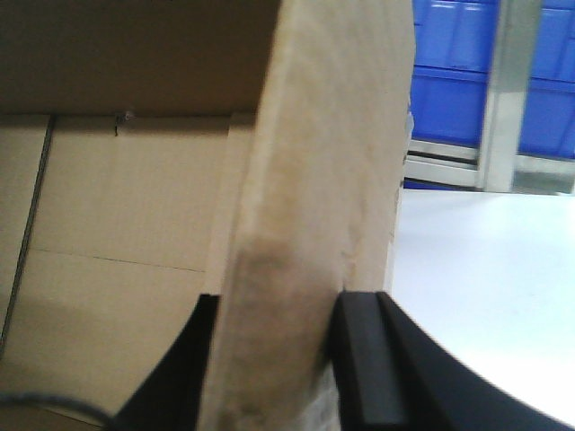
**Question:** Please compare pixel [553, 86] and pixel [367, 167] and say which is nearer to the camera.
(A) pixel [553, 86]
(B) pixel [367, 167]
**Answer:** (B)

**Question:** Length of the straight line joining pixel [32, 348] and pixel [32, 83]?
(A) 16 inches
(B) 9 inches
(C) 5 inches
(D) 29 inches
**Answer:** (B)

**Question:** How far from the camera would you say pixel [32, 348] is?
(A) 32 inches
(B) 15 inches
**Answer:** (B)

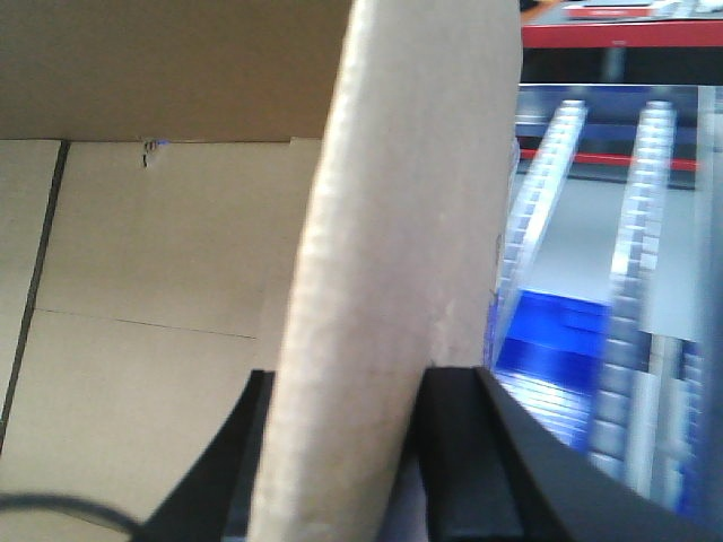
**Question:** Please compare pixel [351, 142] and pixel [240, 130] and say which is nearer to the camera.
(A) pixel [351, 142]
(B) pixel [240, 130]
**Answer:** (A)

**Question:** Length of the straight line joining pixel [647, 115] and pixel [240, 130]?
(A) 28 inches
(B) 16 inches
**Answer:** (A)

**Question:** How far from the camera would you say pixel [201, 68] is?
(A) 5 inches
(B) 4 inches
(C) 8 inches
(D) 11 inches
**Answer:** (D)

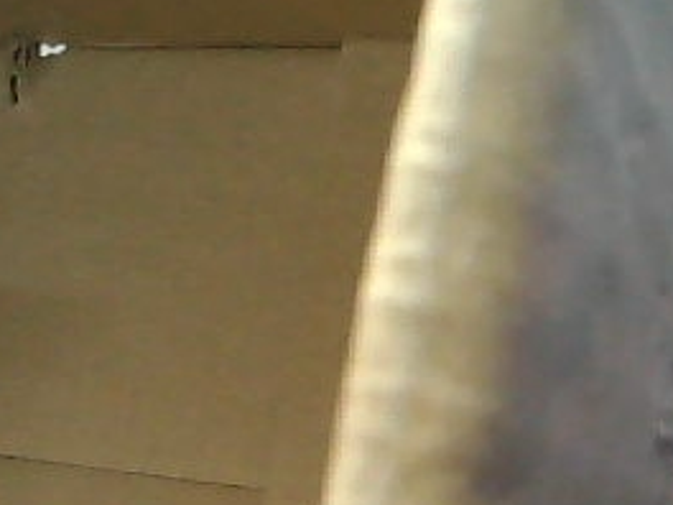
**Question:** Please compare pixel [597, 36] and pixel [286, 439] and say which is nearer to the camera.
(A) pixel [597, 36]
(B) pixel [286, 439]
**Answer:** (A)

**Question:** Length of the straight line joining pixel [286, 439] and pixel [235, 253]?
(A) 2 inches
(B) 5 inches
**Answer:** (A)

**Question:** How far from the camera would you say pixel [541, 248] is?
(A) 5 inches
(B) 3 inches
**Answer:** (B)

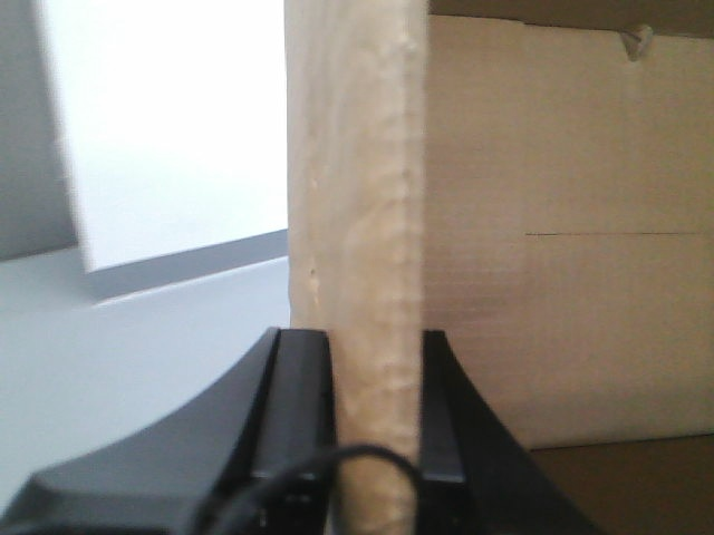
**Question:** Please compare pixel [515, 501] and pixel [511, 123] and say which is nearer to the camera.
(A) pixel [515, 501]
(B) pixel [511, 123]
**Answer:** (A)

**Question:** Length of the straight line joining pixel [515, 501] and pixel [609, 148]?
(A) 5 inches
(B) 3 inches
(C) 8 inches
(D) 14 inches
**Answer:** (D)

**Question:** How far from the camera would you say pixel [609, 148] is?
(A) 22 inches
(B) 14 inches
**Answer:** (B)

